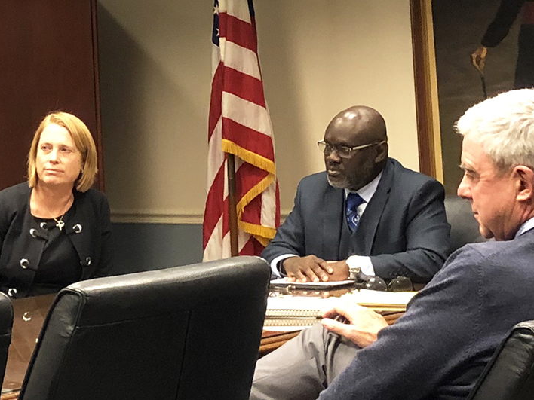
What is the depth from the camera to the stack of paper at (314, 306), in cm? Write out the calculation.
Edge pixels: (266, 309), (410, 301)
True size across the view ≈ 36.5 cm
Apparent size = √((410 - 266)² + (309 - 301)²) = 144 px
Focal length ≈ 1350 px
Distance from the camera = focal length × true size / apparent size = 1350 × 36.5 / 144 = 342.2 cm
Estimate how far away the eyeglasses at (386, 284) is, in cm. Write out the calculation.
Edge pixels: (356, 281), (415, 285)
True size across the view ≈ 17.5 cm
Apparent size = √((415 - 356)² + (285 - 281)²) = 59 px
Distance from the camera = focal length × true size / apparent size = 1350 × 17.5 / 59 = 400.4 cm
